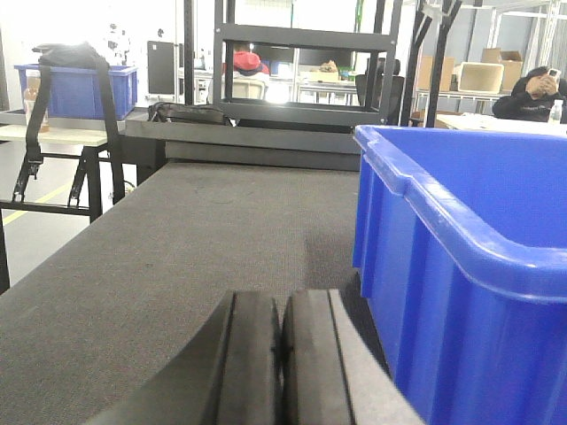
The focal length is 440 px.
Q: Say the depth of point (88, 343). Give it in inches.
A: 14.9 in
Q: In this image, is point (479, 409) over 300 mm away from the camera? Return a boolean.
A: False
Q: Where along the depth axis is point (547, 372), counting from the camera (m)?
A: 0.191 m
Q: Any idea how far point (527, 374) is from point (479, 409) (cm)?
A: 2.9 cm
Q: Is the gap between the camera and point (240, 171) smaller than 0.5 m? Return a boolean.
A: False
